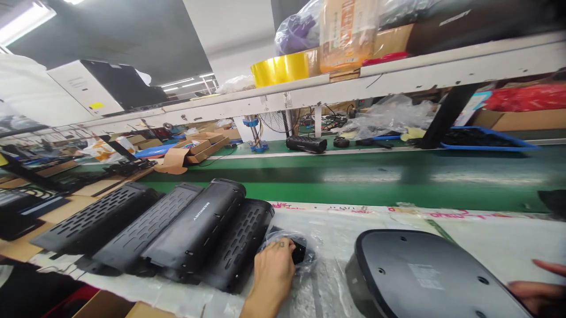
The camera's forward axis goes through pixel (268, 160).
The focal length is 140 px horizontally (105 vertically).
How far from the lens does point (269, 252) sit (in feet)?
0.876

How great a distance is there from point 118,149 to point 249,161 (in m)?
1.143

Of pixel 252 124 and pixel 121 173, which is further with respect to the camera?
pixel 121 173

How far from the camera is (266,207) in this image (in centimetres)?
39.8

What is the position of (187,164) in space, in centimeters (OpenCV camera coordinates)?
(-56.0, 3.9, 95.9)

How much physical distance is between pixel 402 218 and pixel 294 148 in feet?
1.980

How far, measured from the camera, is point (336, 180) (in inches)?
23.12

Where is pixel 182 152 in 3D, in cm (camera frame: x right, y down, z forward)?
(-58.1, -6.7, 94.0)

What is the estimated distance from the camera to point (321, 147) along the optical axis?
2.537ft

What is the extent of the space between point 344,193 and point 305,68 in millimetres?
1142

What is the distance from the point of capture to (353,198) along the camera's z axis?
3.471 feet

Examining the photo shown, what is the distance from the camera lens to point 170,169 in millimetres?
932

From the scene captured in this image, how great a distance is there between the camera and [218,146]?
1.110 m

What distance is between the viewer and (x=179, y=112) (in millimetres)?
324

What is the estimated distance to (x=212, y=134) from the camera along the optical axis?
4.177 feet

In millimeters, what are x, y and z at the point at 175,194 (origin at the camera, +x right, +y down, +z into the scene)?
(-248, 124, 370)

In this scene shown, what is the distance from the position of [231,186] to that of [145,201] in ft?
1.138

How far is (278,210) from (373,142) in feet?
2.471

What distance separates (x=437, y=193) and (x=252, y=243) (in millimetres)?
1493
